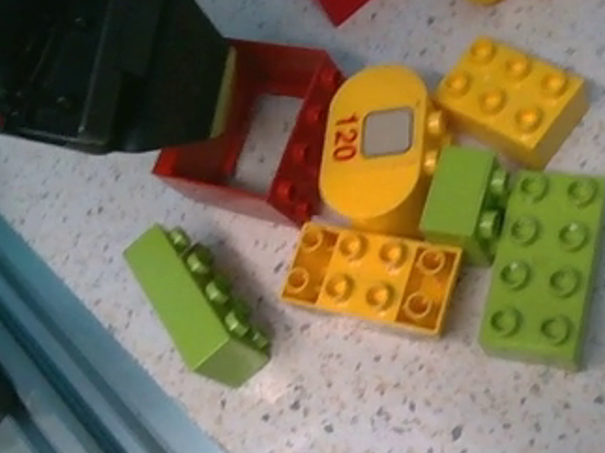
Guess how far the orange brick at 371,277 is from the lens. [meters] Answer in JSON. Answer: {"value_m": 0.258}
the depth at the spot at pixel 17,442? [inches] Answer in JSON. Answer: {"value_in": 12.7}
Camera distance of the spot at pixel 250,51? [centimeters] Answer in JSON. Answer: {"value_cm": 31.3}
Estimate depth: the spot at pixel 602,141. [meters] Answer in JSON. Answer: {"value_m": 0.263}
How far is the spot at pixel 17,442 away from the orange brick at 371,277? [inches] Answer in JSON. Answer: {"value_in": 7.0}
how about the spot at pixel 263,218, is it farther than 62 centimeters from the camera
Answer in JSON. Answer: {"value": false}
